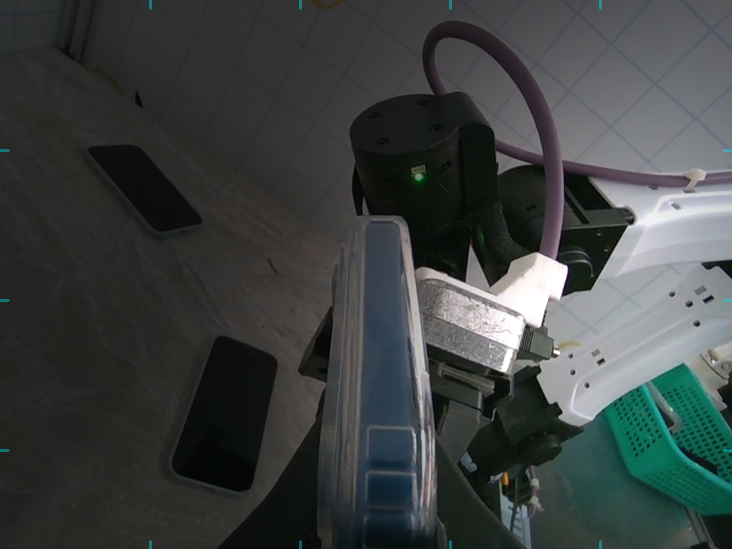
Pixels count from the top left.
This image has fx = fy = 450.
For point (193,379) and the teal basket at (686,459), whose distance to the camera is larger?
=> the teal basket at (686,459)
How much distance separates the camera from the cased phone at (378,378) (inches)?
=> ~2.6 inches
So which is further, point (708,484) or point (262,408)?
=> point (708,484)
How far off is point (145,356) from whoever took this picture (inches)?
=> ~15.9 inches
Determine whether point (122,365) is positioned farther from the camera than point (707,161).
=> no
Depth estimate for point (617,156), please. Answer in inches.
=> ~25.4 inches
